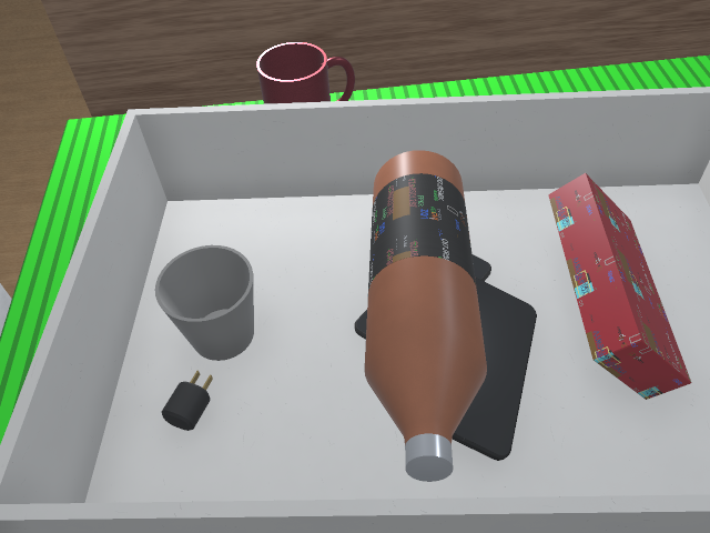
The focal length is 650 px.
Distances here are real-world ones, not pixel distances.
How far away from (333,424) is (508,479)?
0.146m

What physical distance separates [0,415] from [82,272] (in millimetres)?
163

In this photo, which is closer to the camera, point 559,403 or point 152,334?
point 559,403

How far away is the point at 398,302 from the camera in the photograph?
46.7 cm

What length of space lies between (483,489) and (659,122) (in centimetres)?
39.8

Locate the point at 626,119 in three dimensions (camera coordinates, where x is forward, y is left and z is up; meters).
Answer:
(0.636, -0.266, 0.144)

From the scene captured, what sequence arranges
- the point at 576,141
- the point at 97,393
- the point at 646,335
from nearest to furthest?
the point at 646,335
the point at 97,393
the point at 576,141

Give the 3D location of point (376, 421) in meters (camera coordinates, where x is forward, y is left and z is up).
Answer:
(0.539, -0.018, -0.129)

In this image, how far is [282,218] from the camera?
698 mm

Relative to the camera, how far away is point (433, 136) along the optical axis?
0.653 meters

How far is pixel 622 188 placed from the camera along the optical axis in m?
0.702

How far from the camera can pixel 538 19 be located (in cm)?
91.2

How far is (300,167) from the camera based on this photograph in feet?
2.248

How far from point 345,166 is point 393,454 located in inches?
12.10

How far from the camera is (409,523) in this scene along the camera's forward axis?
383mm

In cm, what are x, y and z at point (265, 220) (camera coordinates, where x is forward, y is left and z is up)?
(69.7, 9.6, 4.9)

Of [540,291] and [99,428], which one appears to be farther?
[540,291]

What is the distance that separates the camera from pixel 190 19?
0.862m

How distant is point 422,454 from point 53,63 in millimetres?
2600

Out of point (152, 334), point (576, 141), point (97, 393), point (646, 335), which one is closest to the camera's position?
point (646, 335)

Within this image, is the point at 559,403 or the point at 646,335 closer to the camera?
the point at 646,335

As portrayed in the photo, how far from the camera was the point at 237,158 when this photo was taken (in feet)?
2.219

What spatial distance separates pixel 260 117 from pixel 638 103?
366mm
